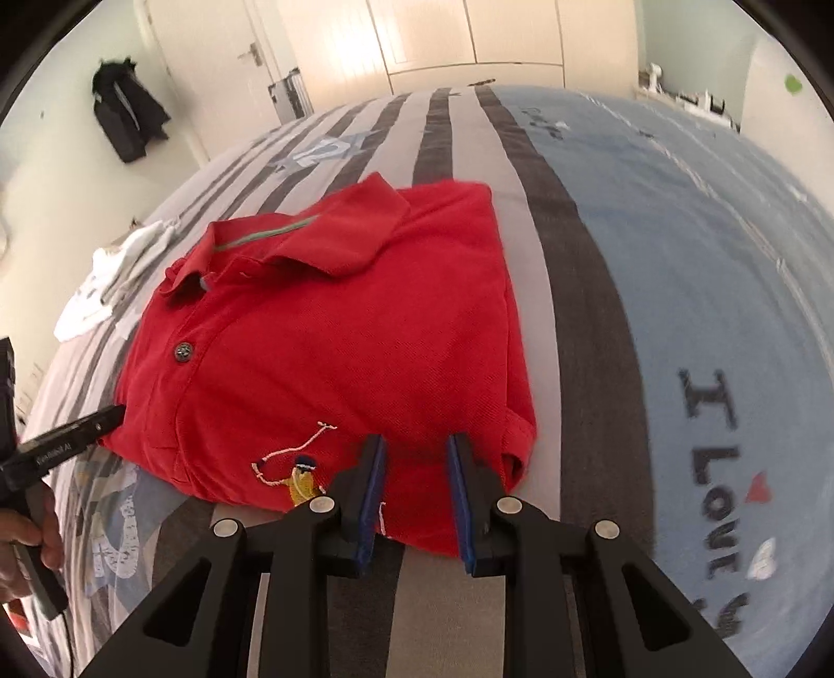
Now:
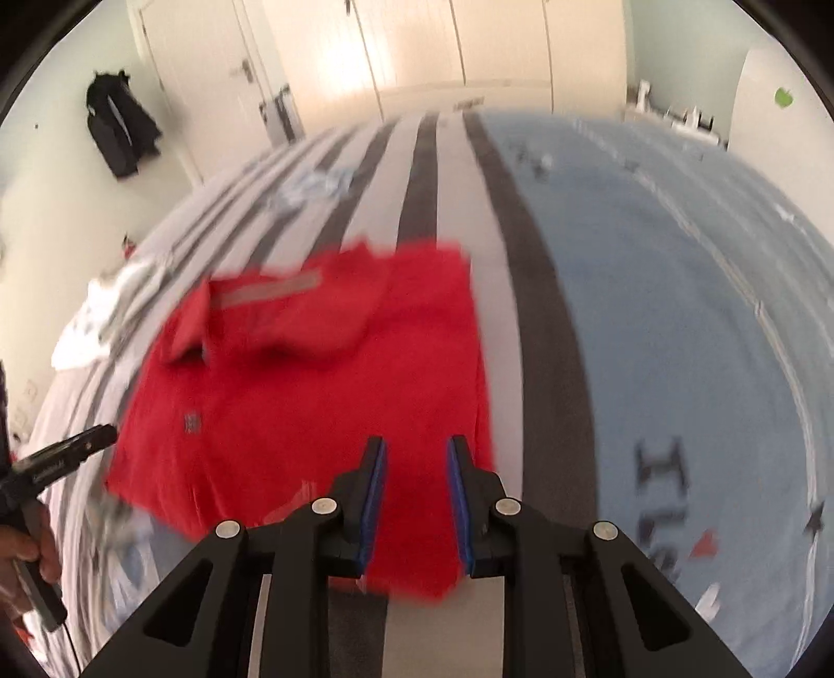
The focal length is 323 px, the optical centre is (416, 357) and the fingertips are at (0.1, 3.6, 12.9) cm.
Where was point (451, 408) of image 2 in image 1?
[478, 328]
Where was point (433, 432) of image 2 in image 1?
[459, 354]
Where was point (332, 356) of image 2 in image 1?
[344, 279]
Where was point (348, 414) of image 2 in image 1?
[362, 337]
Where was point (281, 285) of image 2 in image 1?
[289, 222]
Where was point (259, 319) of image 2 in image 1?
[263, 251]
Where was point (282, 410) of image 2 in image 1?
[286, 335]
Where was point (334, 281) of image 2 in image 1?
[346, 207]
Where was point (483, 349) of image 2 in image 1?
[508, 274]
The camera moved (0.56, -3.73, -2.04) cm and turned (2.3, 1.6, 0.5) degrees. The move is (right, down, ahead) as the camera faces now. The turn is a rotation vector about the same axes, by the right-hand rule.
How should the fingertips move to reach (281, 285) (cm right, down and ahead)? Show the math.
In image 1: (289, 222)
Lens distortion: too large to triangulate
Depth ~ 25.0 cm
Right of the camera ~ -11.3 cm
Down from the camera ~ -6.1 cm
From the fingertips = (right, down, depth) - fingertips = (-11.3, -6.1, 25.0) - (0.1, 3.6, 12.9) = (-11.4, -9.7, 12.1) cm
Between the fingers? no
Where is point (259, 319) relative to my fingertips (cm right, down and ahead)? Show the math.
In image 1: (263, 251)
Lens distortion: too large to triangulate
Depth ~ 22.9 cm
Right of the camera ~ -12.2 cm
Down from the camera ~ -3.0 cm
From the fingertips = (right, down, depth) - fingertips = (-12.2, -3.0, 22.9) - (0.1, 3.6, 12.9) = (-12.3, -6.6, 10.0) cm
Between the fingers? no
